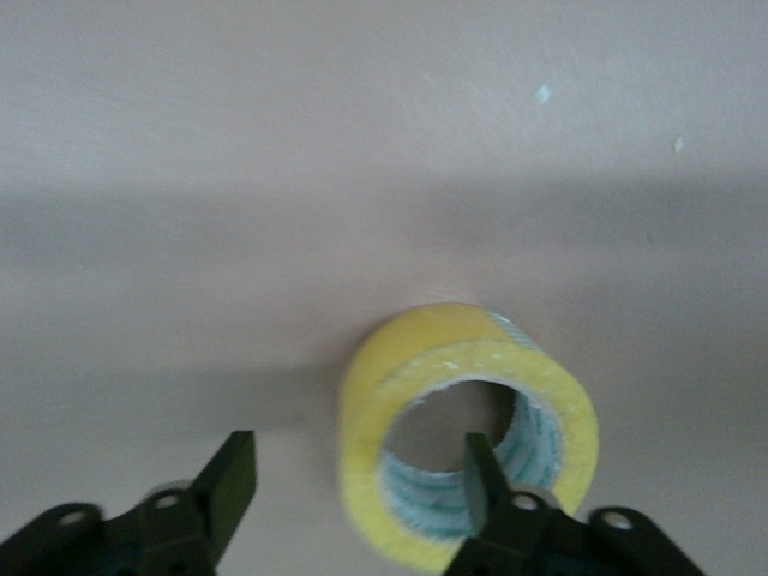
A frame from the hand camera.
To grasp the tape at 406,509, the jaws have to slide right.
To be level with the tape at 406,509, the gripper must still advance 3 centimetres.
